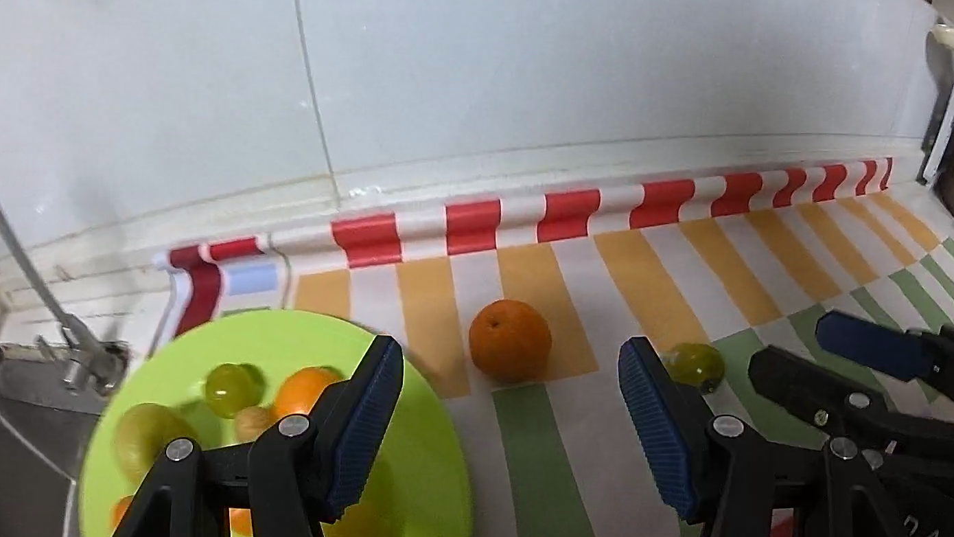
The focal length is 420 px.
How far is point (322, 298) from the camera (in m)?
0.253
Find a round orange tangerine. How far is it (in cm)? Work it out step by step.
Position in the image: (510, 341)
Edge pixels: (510, 299), (510, 384)
Size in the image = 384 − 299 = 85 px
Real size ≈ 4.2 cm
Distance from the camera = focal length × real size / size in the image = 420 × 4.2 / 85 = 20.8 cm
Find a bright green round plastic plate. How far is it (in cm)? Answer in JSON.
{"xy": [420, 489], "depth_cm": 14.9}
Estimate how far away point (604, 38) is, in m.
0.237
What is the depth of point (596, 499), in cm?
15.6
